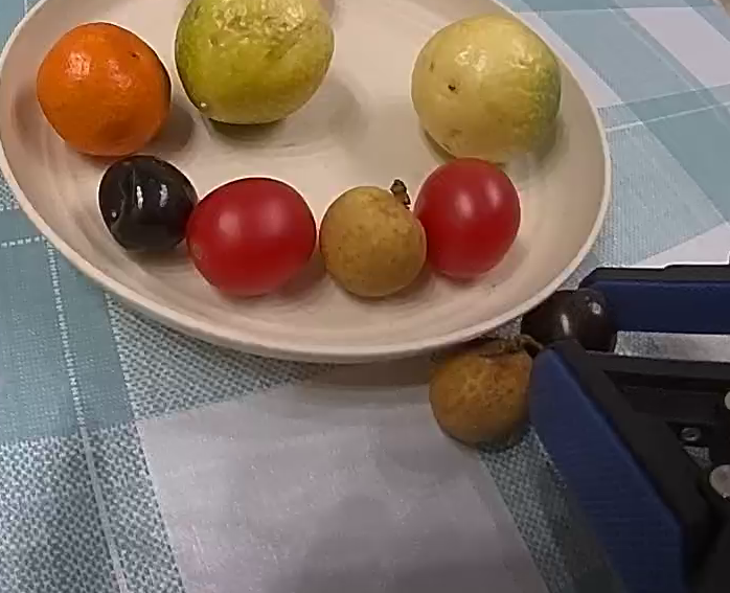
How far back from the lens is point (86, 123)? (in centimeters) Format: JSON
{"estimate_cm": 19.8}
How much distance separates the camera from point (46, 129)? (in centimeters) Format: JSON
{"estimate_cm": 21.2}
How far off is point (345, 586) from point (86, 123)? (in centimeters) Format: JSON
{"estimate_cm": 16.8}
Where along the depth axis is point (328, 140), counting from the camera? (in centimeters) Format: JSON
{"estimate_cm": 25.5}
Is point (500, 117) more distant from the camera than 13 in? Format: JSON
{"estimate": false}
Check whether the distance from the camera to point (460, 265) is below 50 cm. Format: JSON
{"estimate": true}
